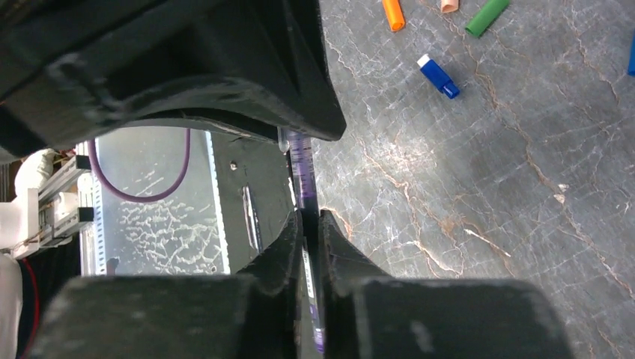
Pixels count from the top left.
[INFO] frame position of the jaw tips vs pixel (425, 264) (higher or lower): higher
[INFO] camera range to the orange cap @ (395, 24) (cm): 27.3
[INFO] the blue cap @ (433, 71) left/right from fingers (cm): 9.1 to the right
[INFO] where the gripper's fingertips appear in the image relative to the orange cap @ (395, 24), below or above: below
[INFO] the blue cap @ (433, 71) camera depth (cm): 24.7
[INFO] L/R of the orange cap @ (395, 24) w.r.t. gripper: right
